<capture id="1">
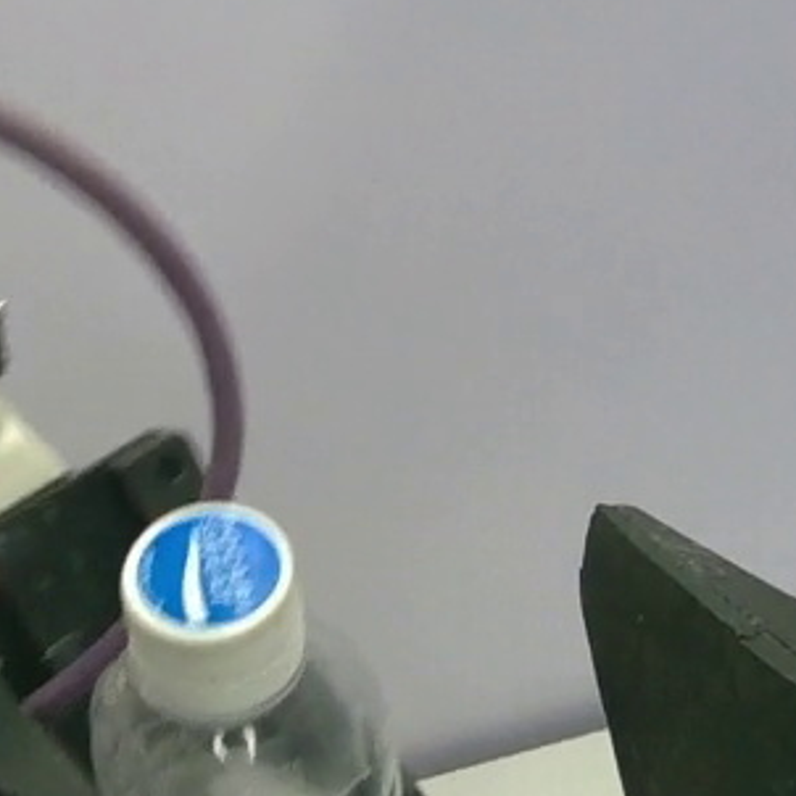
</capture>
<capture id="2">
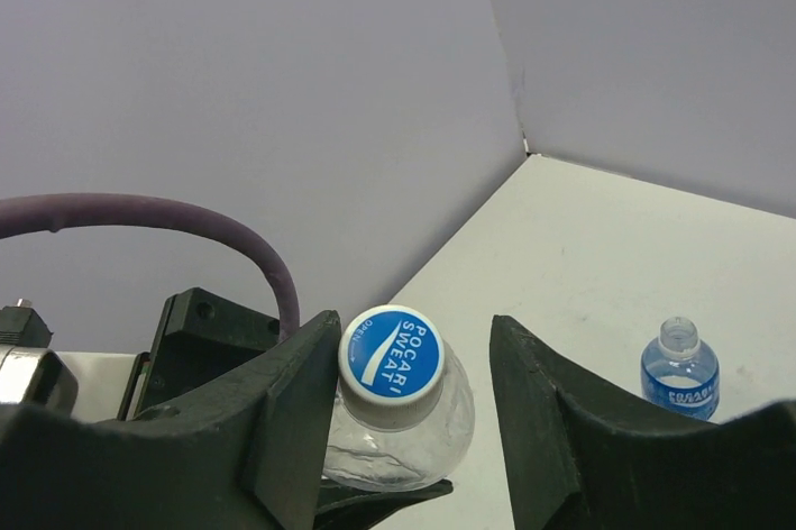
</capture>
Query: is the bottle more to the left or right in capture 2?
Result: right
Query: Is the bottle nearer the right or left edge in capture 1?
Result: left
